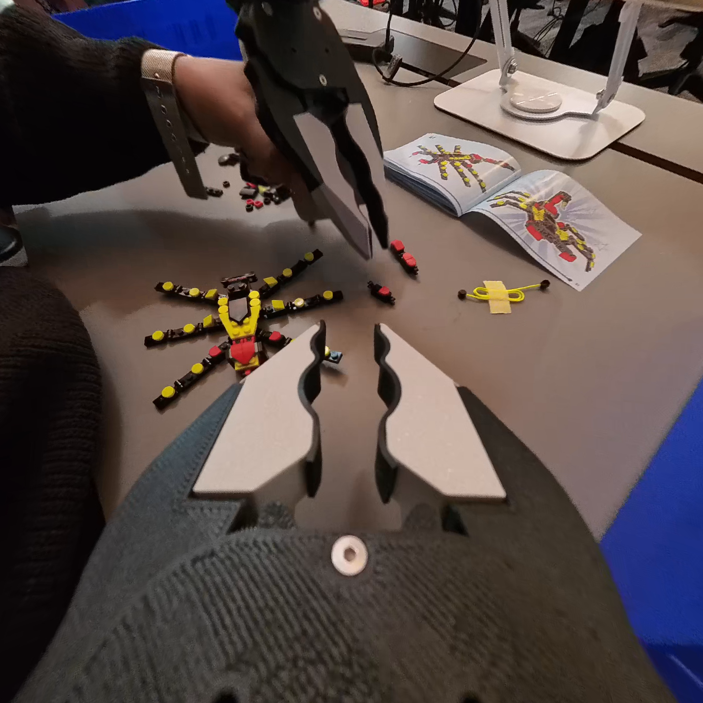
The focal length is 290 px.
- Checking: how far is the spider at x=235, y=323 from my camera right now, in inches?
- Roughly 8.5 inches from the viewpoint.
- how far away is pixel x=546, y=0 from the camera in this shot
In inches, please.
- It's roughly 79.6 inches from the lens.
- What's the depth to pixel x=648, y=302, in inches?
- 9.1 inches, roughly.
- Can you estimate how far pixel x=648, y=302 is from the spider at x=235, y=323, in inches?
- About 12.5 inches apart.
